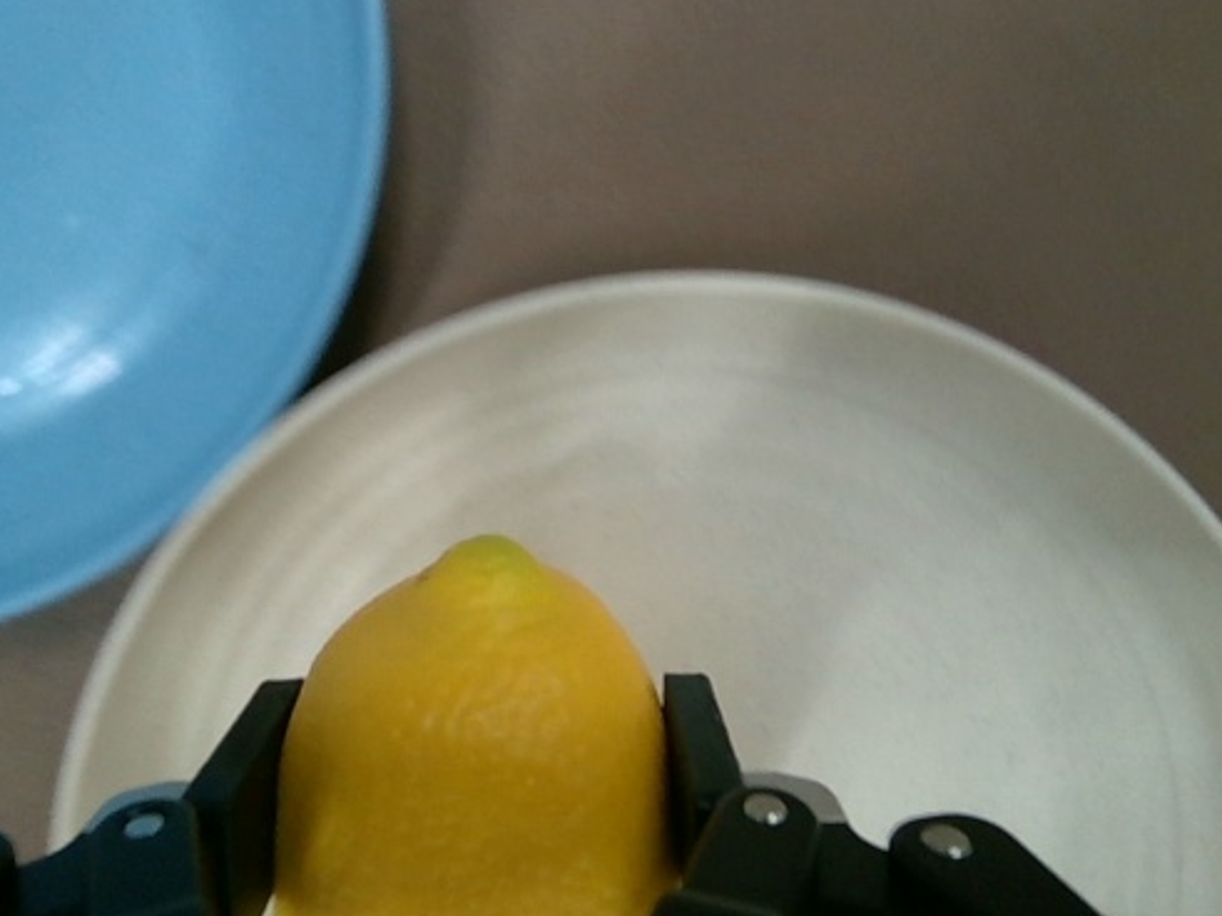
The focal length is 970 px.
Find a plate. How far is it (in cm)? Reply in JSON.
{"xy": [68, 13], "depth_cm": 18.1}
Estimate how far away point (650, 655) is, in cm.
18.7
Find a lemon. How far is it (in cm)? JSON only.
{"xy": [476, 755], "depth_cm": 12.1}
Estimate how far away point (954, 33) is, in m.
0.187
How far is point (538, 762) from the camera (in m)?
0.122
